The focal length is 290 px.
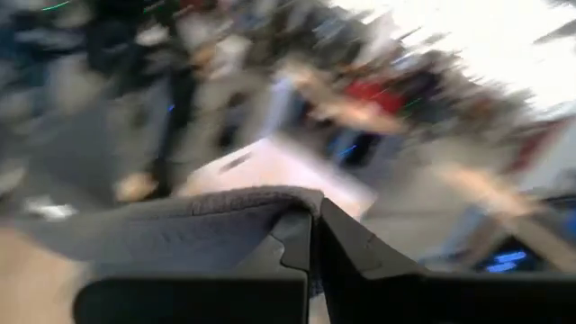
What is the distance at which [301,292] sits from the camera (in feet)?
0.113

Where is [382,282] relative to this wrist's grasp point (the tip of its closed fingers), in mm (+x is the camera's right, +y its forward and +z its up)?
(6, -59, -2)

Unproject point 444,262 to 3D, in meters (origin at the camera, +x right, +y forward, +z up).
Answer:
(1.410, 2.614, -0.893)

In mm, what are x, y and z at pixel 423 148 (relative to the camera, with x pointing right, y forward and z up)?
(1884, 4042, 199)

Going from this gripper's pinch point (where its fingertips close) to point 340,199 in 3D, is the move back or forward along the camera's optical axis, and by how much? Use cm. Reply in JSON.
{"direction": "forward", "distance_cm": 69.5}

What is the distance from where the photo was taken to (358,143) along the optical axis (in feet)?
10.473

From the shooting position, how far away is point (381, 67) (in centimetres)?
406.2

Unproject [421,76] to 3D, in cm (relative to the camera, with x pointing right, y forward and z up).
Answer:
(185.5, 402.3, 120.8)

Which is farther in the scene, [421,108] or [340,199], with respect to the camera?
[421,108]

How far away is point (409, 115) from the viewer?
159.24 inches

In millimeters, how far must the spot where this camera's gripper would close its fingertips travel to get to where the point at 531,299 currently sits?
76

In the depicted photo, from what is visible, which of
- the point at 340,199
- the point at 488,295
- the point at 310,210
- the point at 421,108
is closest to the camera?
the point at 488,295

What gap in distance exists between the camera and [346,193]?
83.1 cm

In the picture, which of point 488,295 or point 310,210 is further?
point 310,210

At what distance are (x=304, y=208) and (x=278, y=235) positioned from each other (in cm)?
2.1

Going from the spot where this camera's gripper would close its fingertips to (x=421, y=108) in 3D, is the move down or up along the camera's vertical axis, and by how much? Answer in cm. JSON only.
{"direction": "up", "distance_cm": 77.8}

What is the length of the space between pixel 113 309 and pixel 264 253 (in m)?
0.033

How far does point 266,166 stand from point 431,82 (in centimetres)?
392.6

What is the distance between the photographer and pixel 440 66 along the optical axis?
13.111 ft

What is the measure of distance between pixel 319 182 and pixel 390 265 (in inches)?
31.40

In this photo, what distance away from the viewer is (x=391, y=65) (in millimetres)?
4054

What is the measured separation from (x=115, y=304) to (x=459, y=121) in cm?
466.4

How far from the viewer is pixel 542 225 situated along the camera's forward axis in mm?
2039

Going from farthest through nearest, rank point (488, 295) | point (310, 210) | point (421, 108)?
point (421, 108)
point (310, 210)
point (488, 295)

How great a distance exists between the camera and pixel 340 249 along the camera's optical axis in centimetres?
7.0

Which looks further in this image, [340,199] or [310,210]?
[340,199]

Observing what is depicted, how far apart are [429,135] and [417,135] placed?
0.567 feet
